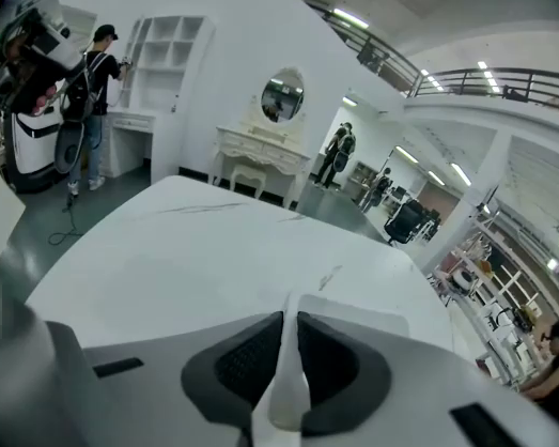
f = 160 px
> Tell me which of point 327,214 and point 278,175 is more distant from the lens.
point 327,214
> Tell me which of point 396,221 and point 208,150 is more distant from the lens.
point 396,221
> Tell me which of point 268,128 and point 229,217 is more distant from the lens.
point 268,128
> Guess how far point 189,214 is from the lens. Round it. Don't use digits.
twenty-four centimetres
